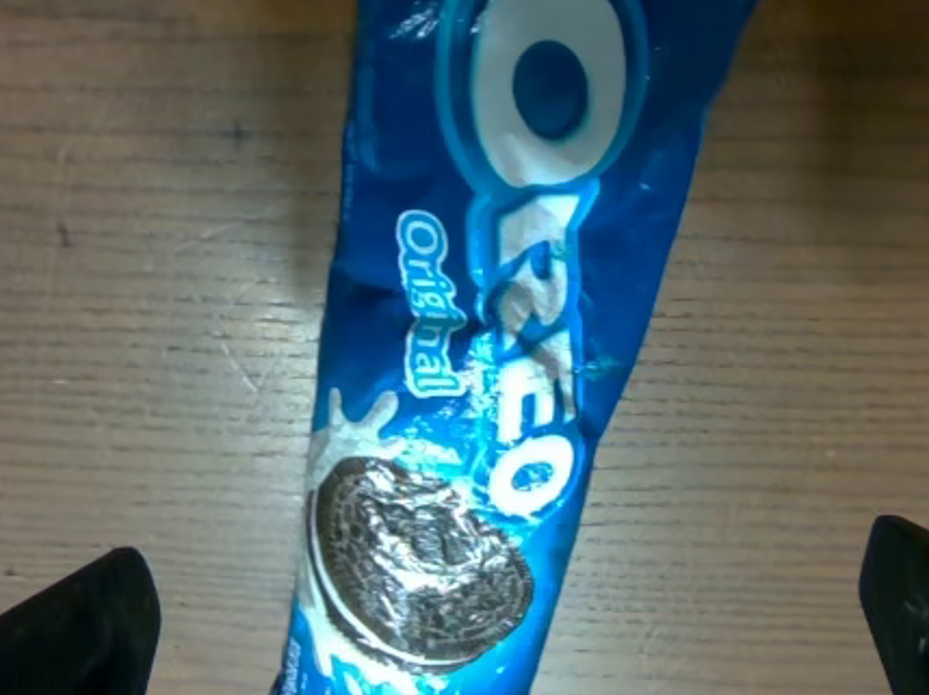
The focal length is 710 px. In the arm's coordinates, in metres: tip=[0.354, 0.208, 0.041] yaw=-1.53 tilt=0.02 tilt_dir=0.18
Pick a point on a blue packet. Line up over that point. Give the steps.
Blue packet: pixel (546, 57)
Going straight down, the gripper lands at: (490, 488)
Error right in the picture ≈ 0.007 m
Error up in the picture ≈ 0.067 m
Picture right, in the arm's axes = (cos(yaw), sin(yaw)) = (cos(-1.53), sin(-1.53)) = (0.041, -0.999)
Picture up, in the arm's axes = (-sin(yaw), cos(yaw)) = (0.999, 0.041)
Move = error right · picture right + error up · picture up = 0.007 · (0.041, -0.999) + 0.067 · (0.999, 0.041) = (0.067, -0.004) m
Goal = tip + move = (0.354, 0.208) + (0.067, -0.004) = (0.421, 0.204) m
Distance to move = √(0.067² + (-0.004)²) = 0.067 m
Already lined up (within 0.02 m)? 0.067 ≥ 0.02, so no
